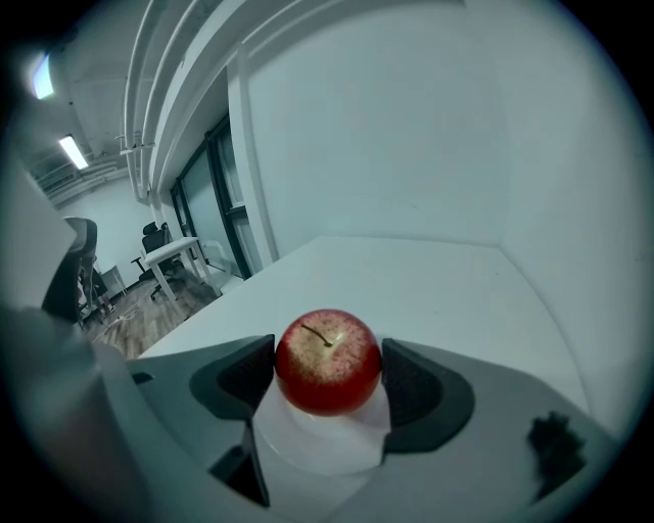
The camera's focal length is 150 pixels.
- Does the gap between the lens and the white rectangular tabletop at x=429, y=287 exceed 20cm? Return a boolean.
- true
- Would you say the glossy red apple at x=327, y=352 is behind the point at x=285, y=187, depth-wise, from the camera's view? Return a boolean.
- false
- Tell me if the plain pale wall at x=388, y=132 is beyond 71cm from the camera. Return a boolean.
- false
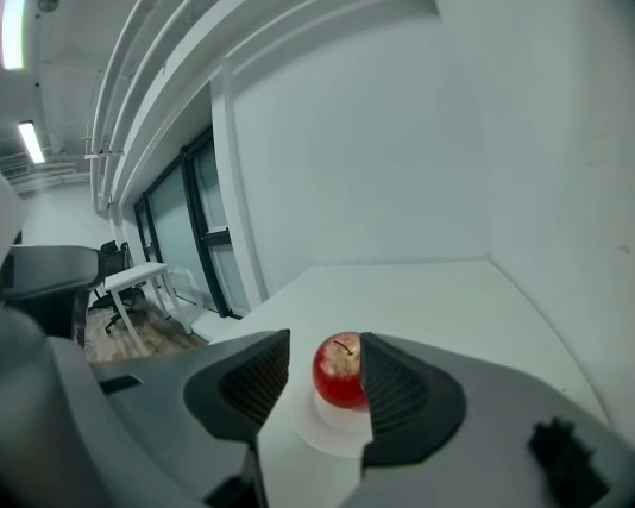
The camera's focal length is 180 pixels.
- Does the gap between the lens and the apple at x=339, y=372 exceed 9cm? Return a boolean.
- true
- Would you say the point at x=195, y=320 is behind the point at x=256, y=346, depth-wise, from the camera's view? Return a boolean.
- true
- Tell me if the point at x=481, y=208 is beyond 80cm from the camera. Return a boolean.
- false
